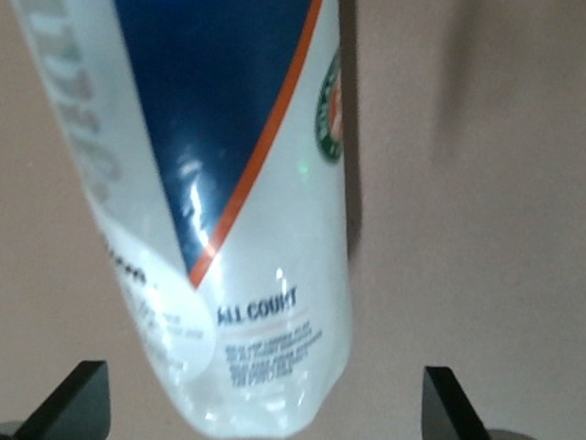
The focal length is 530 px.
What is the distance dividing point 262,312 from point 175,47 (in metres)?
0.074

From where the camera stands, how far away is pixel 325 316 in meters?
0.161

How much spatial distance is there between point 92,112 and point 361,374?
0.209 metres

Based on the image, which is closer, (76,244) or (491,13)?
(491,13)

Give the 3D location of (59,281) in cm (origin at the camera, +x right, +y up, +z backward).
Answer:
(-10.8, -2.8, -24.8)

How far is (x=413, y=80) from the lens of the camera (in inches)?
6.88

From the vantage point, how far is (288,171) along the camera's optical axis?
121 mm

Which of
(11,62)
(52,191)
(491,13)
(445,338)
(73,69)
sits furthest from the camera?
(445,338)

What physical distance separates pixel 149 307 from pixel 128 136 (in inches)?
2.17

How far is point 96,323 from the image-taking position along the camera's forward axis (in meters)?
0.265

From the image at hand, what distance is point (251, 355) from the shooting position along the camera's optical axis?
153 mm

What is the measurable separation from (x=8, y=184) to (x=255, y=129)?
14.9 centimetres

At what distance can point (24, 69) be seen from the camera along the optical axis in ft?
0.599

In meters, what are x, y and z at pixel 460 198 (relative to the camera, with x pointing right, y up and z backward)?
(0.064, 0.008, -0.203)

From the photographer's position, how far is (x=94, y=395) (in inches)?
5.66

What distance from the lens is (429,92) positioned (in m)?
0.177

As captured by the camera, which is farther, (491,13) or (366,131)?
(366,131)

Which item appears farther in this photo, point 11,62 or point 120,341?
point 120,341

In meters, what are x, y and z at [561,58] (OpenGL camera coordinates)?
(0.086, 0.052, -0.166)

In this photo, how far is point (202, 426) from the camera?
185mm

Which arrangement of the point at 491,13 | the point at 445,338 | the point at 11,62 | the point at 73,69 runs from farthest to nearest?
the point at 445,338 → the point at 11,62 → the point at 491,13 → the point at 73,69

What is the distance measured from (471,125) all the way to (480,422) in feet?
0.336

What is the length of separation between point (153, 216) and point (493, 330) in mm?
184
